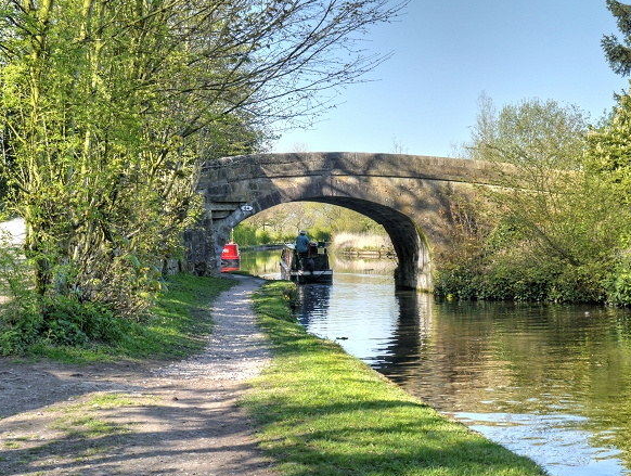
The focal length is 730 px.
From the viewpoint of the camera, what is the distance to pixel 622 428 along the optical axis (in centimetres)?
715

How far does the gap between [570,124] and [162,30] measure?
29047 mm

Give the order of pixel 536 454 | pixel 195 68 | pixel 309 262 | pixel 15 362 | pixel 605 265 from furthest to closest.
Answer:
pixel 309 262 > pixel 605 265 > pixel 195 68 > pixel 15 362 > pixel 536 454

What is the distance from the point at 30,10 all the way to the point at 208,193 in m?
15.2

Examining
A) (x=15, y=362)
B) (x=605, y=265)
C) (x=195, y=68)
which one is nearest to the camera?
(x=15, y=362)

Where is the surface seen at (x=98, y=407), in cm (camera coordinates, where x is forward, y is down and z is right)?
(616, 142, -183)

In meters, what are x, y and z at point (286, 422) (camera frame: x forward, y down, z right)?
(5.83, 1.47, -0.23)

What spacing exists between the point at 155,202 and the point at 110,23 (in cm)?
273

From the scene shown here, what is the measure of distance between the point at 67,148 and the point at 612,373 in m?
7.65

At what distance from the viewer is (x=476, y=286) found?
2234 cm

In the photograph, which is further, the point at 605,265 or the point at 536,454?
the point at 605,265

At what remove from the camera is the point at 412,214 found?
24.1 m

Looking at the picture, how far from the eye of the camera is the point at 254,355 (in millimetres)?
9646

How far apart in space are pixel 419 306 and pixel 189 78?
12765mm

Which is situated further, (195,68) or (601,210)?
(601,210)

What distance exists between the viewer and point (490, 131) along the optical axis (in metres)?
38.7

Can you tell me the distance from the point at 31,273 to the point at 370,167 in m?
16.1

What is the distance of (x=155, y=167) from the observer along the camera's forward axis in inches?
407

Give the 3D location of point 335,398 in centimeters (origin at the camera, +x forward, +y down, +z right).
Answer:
(674, 148, 18)

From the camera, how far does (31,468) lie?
456 centimetres

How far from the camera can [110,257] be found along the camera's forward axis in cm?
972

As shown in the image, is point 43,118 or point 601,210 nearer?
point 43,118

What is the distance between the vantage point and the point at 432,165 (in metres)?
24.2
